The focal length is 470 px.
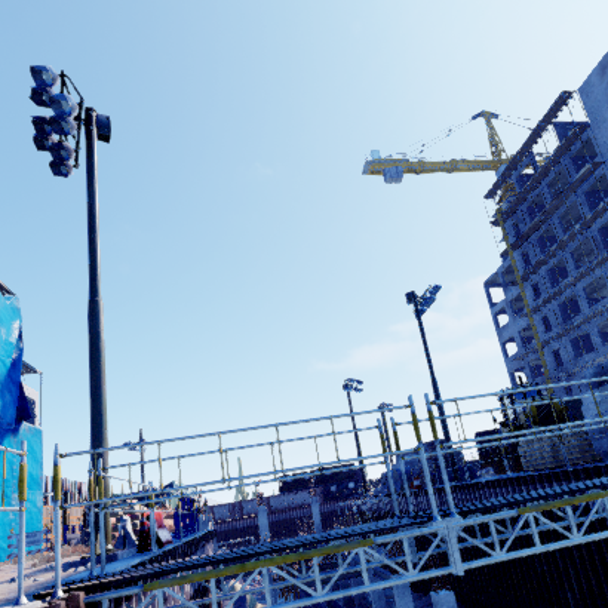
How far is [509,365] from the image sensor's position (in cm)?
5804

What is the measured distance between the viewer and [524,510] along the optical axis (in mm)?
4966

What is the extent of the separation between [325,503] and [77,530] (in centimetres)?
3530

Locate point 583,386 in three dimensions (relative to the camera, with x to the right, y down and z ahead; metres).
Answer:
(28.34, 8.44, 45.26)

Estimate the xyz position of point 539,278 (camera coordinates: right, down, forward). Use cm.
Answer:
(2634, -264, 5158)

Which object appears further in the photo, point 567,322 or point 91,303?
point 567,322

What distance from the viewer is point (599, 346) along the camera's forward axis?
4300 cm

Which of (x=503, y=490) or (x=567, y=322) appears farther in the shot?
(x=567, y=322)

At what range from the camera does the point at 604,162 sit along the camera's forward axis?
137 feet

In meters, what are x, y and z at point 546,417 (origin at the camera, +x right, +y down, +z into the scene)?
(11.01, 5.18, 20.22)

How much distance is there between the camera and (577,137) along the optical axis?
146 ft

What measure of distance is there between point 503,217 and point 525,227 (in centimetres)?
329

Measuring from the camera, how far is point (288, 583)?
5723 mm

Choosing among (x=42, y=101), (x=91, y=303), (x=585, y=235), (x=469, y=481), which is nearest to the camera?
(x=91, y=303)

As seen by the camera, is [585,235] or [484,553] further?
[585,235]

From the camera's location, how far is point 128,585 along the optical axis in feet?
19.5

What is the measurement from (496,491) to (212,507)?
56.5m

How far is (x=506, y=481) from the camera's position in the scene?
1807cm

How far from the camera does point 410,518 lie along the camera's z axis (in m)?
5.54

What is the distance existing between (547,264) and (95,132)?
4833 cm

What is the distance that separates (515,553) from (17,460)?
30.5 metres

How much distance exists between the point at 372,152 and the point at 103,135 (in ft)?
215

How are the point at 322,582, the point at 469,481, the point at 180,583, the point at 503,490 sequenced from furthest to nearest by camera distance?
the point at 322,582 → the point at 469,481 → the point at 503,490 → the point at 180,583
